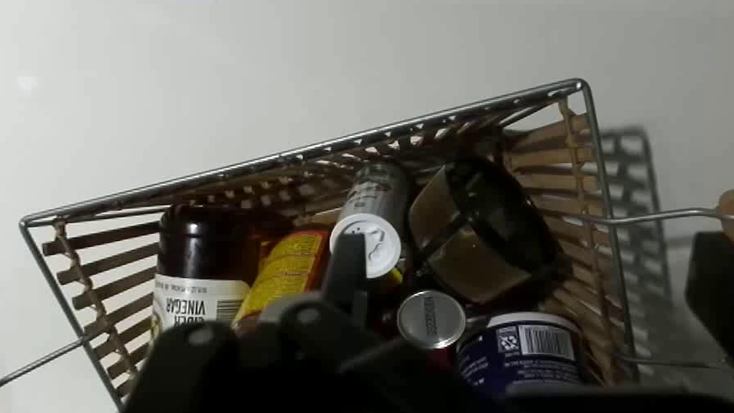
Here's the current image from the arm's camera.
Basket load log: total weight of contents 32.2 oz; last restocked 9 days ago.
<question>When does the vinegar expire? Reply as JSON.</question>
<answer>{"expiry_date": null, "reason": "cannot tell from the photo"}</answer>
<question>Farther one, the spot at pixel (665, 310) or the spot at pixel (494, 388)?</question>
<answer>My answer is the spot at pixel (665, 310).</answer>
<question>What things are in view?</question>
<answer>A basket holding a vinegar bottle, a yellow-and-red package, a shaker with a white lid, a dark glassy container, a small metal-topped container and a dark blue container with a barcode</answer>
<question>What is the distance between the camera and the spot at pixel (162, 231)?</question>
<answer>I'd say 411 millimetres.</answer>
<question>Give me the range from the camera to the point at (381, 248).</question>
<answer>About 349 millimetres from the camera.</answer>
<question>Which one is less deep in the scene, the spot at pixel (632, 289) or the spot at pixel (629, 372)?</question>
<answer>That would be the spot at pixel (629, 372).</answer>
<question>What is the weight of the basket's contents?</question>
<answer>32.2 oz</answer>
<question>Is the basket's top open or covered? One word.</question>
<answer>Open</answer>
